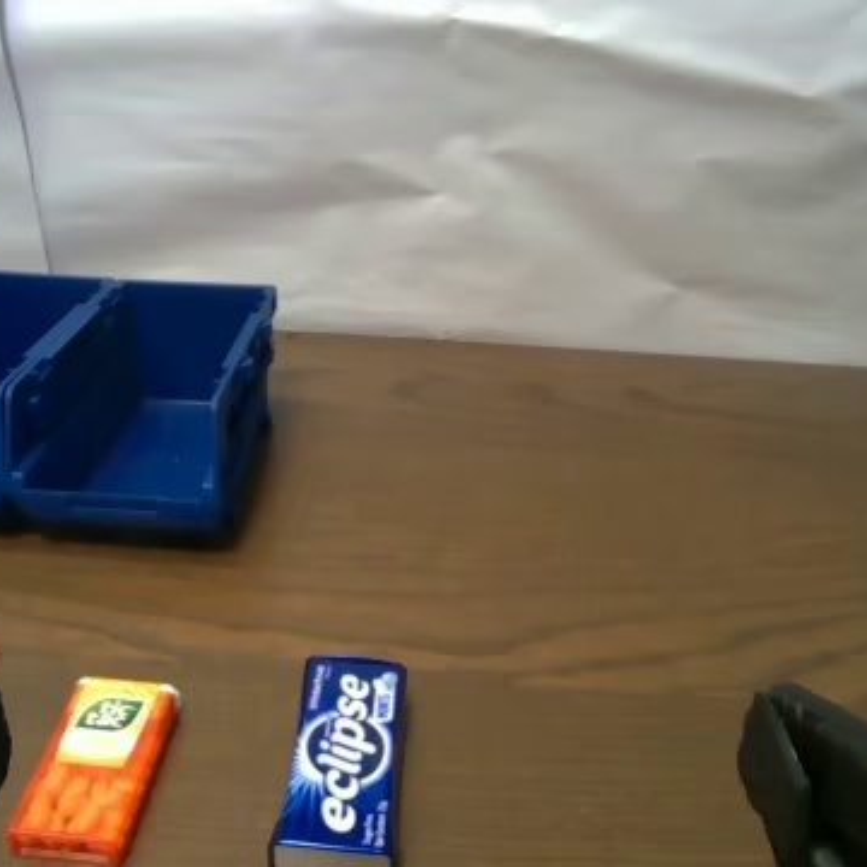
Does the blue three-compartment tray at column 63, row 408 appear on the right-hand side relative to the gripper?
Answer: No.
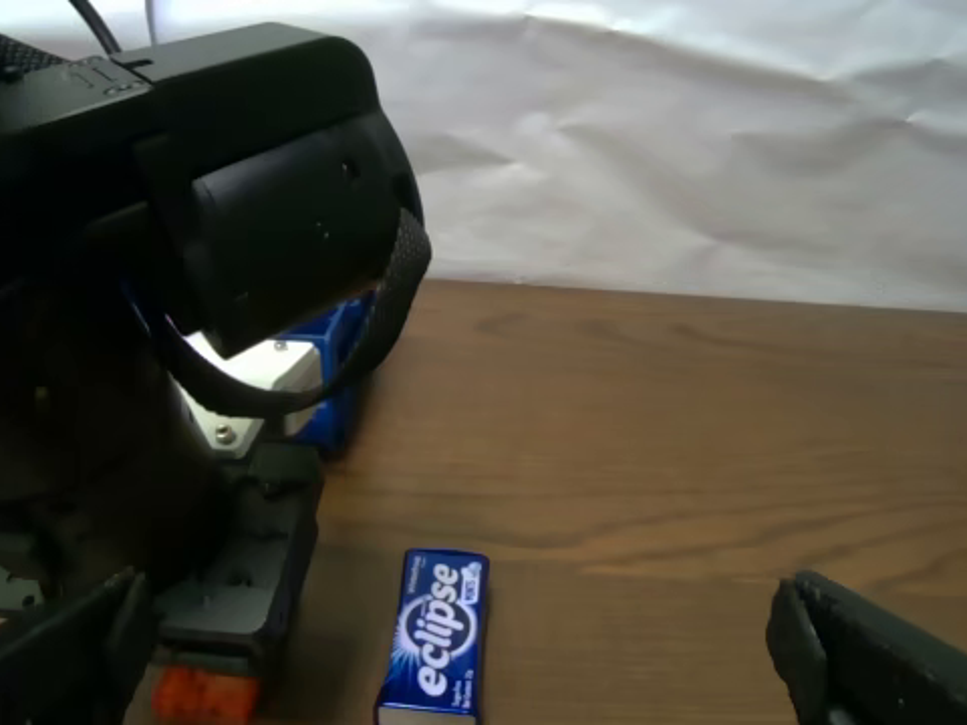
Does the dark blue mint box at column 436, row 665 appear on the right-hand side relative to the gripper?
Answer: No.
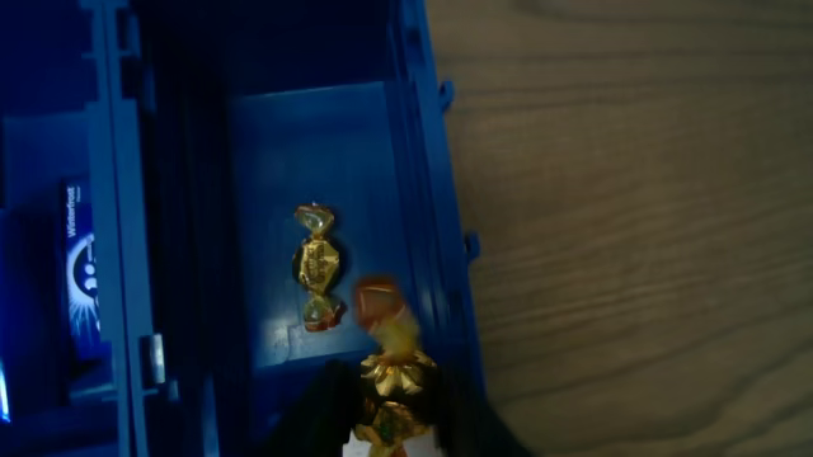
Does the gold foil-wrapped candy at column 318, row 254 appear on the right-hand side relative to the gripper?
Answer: No.
